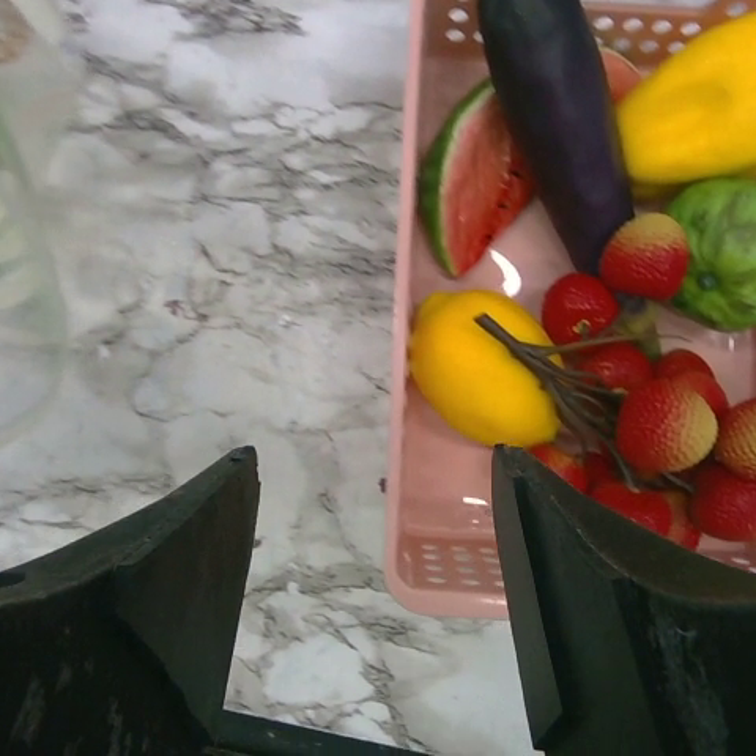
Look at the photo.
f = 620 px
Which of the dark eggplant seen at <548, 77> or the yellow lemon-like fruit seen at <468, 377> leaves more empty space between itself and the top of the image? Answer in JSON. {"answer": "the yellow lemon-like fruit"}
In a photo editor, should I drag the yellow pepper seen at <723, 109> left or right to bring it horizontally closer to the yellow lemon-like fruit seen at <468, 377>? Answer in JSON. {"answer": "left"}
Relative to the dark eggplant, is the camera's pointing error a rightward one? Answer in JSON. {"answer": "no"}
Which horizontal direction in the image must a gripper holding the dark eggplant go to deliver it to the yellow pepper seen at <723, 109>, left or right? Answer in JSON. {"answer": "right"}
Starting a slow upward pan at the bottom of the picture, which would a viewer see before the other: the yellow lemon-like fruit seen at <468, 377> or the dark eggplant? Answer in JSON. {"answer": "the yellow lemon-like fruit"}
